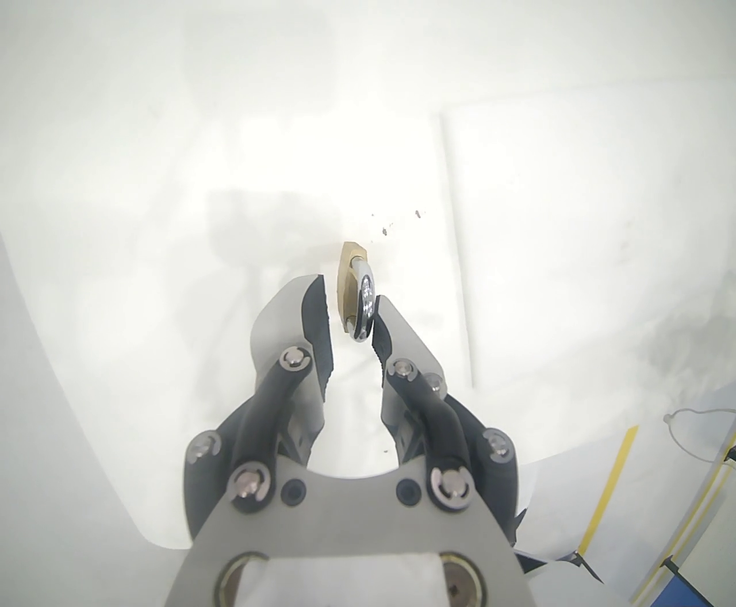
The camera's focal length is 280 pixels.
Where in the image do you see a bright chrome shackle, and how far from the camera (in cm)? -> (365, 299), 11 cm
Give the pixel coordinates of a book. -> The camera can't see the book from here.
